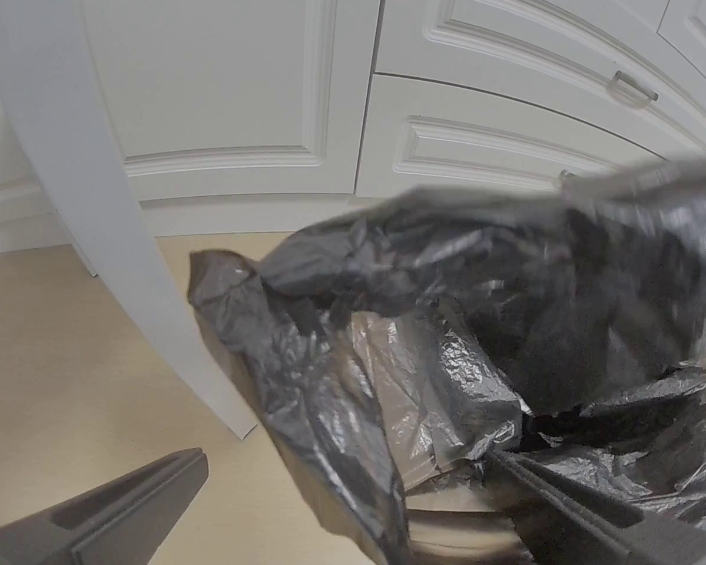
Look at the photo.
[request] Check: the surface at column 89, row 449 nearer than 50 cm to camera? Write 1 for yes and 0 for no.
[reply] 1
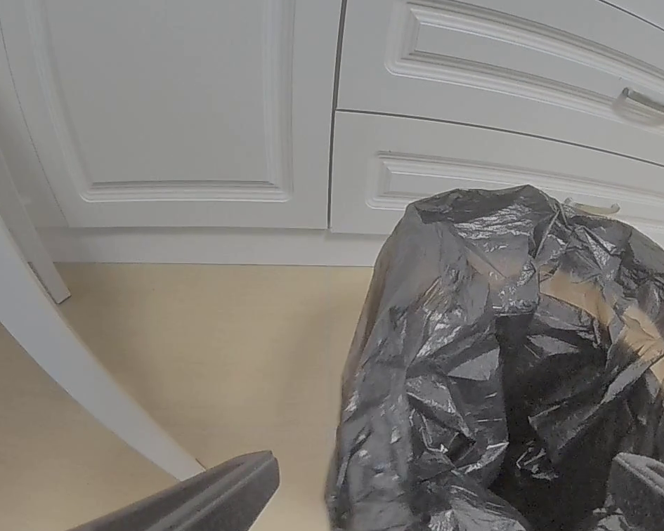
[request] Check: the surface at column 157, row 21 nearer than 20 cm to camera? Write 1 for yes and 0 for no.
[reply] 0
